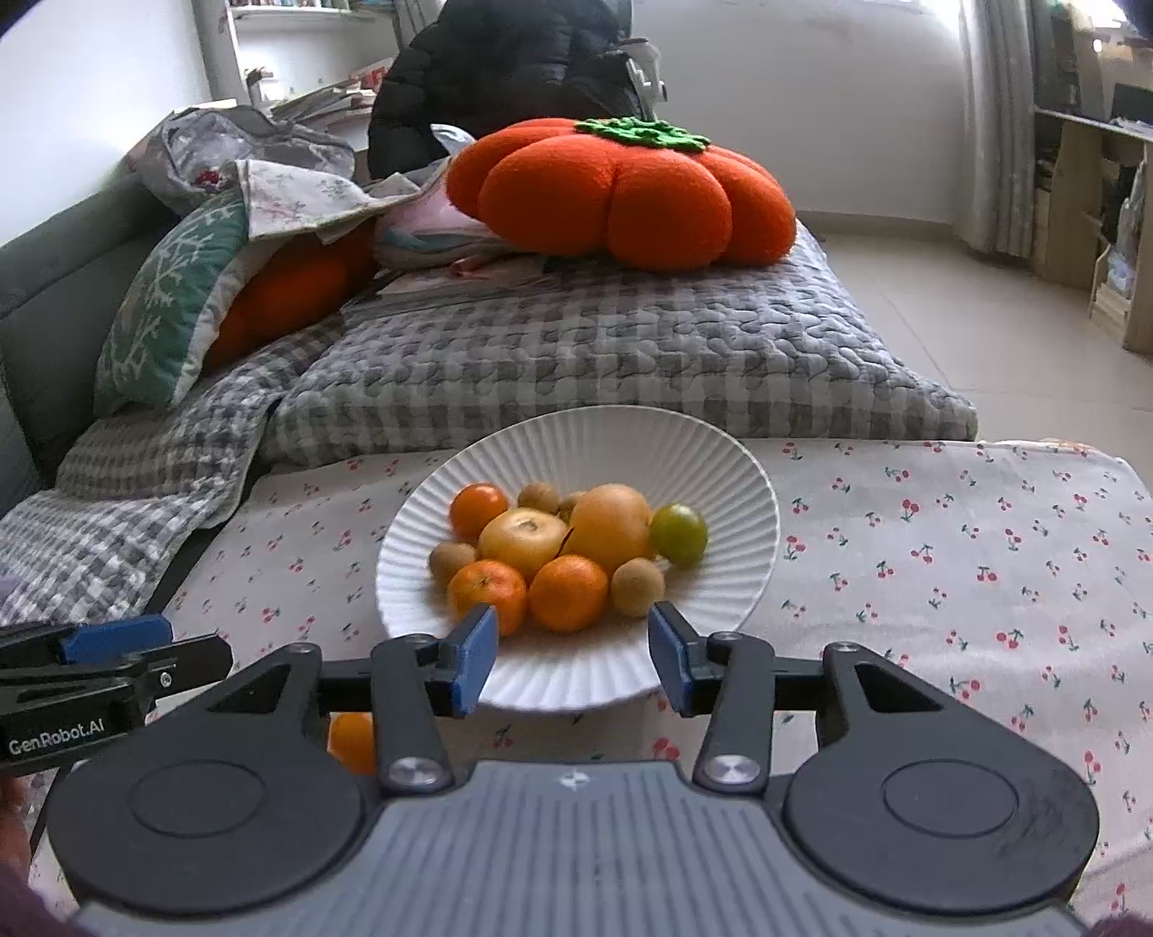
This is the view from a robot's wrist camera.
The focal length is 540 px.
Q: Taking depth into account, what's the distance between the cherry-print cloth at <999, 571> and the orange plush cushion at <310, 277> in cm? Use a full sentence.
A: Going straight from the cherry-print cloth at <999, 571> to the orange plush cushion at <310, 277> covers 72.7 centimeters.
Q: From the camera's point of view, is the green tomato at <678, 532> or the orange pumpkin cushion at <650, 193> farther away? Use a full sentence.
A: For the orange pumpkin cushion at <650, 193> versus the green tomato at <678, 532>, the deeper object is the orange pumpkin cushion.
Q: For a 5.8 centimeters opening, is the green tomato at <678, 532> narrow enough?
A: Yes
